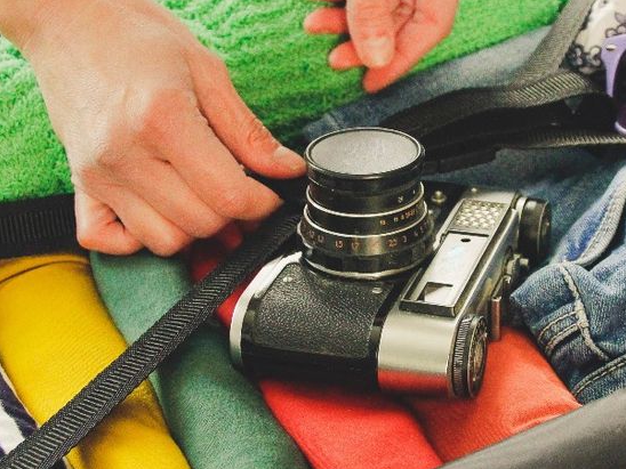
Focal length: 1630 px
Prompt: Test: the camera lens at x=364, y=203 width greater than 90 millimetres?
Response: no

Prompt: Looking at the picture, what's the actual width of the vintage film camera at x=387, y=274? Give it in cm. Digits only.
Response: 14.4

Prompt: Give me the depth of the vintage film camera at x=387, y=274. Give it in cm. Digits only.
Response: 69.1

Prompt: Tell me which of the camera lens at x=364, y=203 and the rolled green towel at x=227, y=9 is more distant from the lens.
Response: rolled green towel

